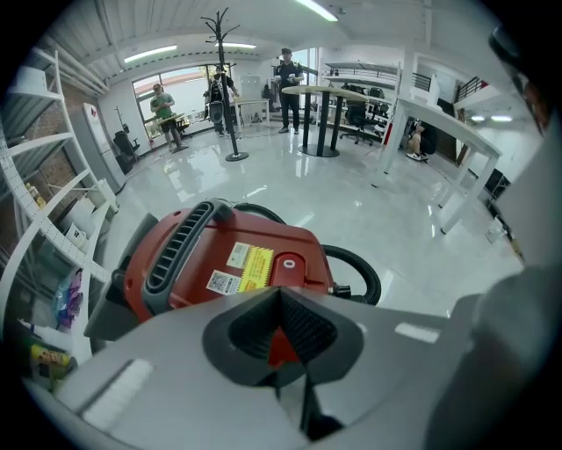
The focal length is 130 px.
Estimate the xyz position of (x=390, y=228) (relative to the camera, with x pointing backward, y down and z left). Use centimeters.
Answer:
(-68.4, 0.5, -68.4)

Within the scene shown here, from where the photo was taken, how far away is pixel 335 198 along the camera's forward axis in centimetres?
87.2

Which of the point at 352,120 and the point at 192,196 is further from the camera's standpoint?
the point at 352,120

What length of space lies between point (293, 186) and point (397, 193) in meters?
0.938

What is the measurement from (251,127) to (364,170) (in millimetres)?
3553

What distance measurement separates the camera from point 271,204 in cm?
83.6

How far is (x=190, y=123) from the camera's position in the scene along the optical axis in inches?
129.06

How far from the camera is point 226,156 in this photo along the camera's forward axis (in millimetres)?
1543

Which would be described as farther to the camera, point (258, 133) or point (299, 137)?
point (258, 133)

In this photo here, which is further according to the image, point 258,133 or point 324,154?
point 258,133

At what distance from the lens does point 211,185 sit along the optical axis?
1.047 metres

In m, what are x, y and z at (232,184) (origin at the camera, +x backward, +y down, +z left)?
(-1.031, -0.356, 0.392)

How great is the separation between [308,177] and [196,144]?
9.147ft

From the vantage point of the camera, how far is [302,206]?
0.819 metres

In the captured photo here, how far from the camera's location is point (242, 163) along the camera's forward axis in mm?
1313

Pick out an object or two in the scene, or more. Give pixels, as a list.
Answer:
- power switch [287,262]
- yellow label [257,267]

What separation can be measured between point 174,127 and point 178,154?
0.750 metres

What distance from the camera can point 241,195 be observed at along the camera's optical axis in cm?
91.3
